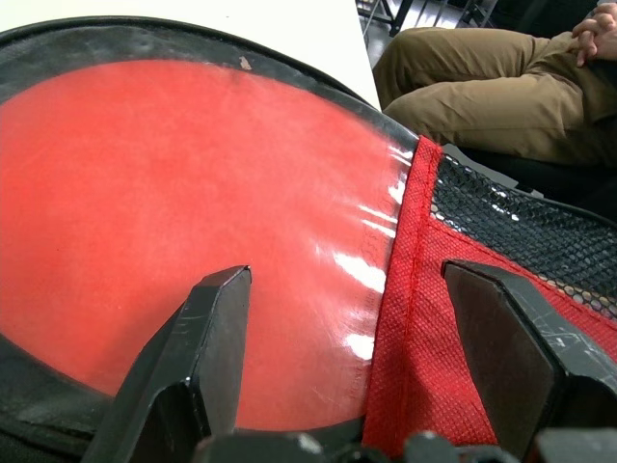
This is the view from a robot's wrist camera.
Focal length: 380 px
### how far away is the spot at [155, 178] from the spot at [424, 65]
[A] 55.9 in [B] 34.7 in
B

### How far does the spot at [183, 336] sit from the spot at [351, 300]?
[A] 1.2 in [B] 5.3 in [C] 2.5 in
C

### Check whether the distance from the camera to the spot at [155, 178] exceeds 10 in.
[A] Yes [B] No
B

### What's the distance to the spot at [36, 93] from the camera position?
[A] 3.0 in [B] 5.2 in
B

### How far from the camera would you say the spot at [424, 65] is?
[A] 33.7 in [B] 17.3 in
A

